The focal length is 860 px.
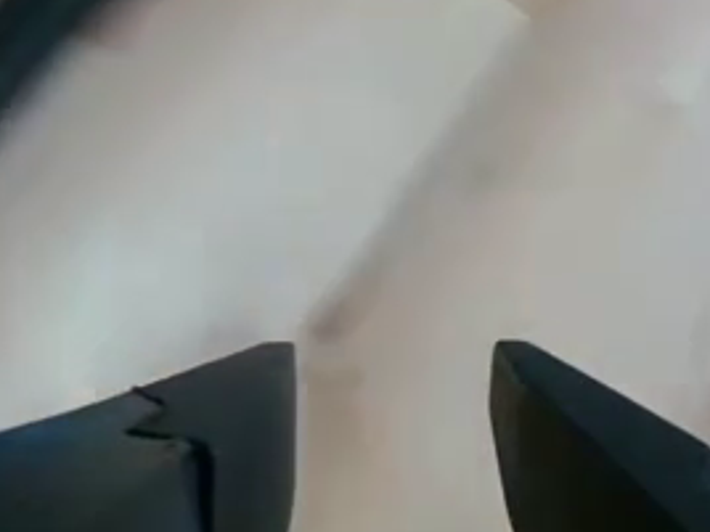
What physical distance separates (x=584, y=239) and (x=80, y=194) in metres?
0.136

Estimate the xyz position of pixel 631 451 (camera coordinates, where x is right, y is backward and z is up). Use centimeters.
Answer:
(2.4, -7.5, -1.6)

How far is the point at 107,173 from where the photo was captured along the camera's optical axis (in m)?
0.221

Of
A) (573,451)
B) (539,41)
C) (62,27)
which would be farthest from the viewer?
(539,41)

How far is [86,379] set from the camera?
21.2cm

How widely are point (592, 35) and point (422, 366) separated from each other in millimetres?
109

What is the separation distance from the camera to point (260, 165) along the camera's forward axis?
0.228m

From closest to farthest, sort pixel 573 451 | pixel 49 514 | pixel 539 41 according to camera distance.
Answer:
pixel 49 514 < pixel 573 451 < pixel 539 41

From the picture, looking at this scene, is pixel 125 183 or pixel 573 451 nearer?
pixel 573 451

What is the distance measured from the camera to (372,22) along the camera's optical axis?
0.240m

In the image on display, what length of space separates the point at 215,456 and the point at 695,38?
0.231 metres

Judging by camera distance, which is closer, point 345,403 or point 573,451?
point 573,451

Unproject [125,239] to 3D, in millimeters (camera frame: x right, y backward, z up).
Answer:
(-59, -219, 7)

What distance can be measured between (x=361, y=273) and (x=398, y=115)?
4.6cm

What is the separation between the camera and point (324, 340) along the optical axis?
0.734 feet

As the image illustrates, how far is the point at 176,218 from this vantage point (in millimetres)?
222

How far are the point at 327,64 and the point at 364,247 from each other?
0.052 m

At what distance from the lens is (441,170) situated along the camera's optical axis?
236 millimetres

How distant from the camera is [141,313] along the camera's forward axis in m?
0.217

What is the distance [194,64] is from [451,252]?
8.6cm

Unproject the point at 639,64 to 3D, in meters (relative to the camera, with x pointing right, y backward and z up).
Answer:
(0.083, -0.252, 0.059)

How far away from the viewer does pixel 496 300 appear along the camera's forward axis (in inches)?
9.18

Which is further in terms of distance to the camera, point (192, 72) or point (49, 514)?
point (192, 72)
